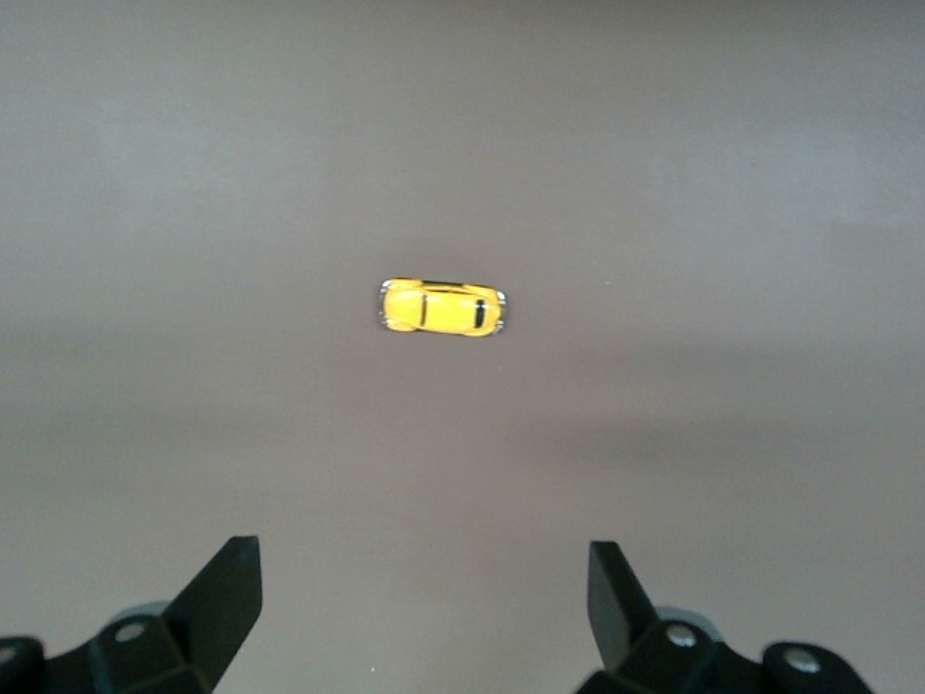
**How far across, left or right, is the small yellow car from the jaws, in cm?**
Should be 3.3 centimeters left.

**Would moving the gripper 15 centimeters in its pointing direction leave it still before the small yellow car?**
Yes.

**Up or down from the gripper's aim in the wrist cam: how far to the small yellow car, in cm?**
6.0 centimeters up in the wrist view.

